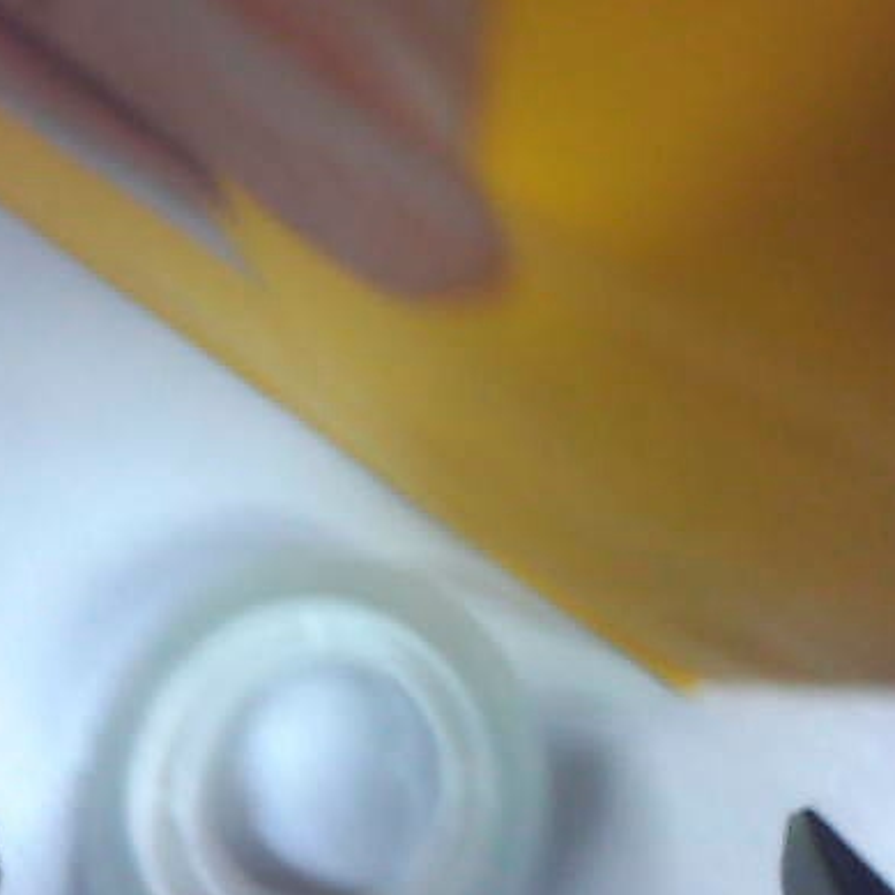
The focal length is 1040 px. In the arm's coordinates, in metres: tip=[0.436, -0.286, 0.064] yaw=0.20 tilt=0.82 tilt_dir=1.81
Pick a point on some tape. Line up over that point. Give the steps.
Tape: at (332, 771)
Where the gripper would land: (410, 805)
Error right in the picture ~ -0.010 m
Error up in the picture ~ 0.003 m
Picture right, in the arm's axes = (cos(yaw), sin(yaw)) = (cos(0.20), sin(0.20)) = (0.980, 0.199)
Picture up, in the arm's axes = (-sin(yaw), cos(yaw)) = (-0.199, 0.980)
Move = error right * picture right + error up * picture up = -0.010 * (0.980, 0.199) + 0.003 * (-0.199, 0.980) = (-0.010, 0.001) m
New position = tip + move = (0.436, -0.286) + (-0.010, 0.001) = (0.426, -0.285) m
Distance to move = sqrt((-0.010)**2 + 0.001**2) = 0.010 m
Lined up before moving (within 0.02 m)? 0.010 < 0.02, so yes
